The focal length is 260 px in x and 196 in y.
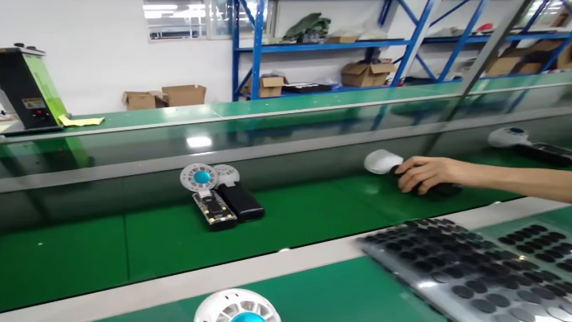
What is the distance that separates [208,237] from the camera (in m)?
0.349

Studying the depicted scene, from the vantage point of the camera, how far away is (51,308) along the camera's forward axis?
0.624 feet

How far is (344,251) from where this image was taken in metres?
0.354

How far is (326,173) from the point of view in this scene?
0.610m

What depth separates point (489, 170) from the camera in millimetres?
504

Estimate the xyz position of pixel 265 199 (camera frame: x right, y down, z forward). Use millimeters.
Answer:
(-34, 90, 462)

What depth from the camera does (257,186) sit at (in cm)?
51.0

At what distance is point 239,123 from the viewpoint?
356.1 centimetres

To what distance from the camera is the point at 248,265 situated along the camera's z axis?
0.307 meters

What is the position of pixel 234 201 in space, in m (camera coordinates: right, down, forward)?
(-0.079, 0.083, 0.403)

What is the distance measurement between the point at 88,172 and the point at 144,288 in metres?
0.818

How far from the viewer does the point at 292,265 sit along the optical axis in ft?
1.032

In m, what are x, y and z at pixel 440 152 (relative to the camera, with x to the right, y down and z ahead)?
(0.780, -0.033, 1.709)
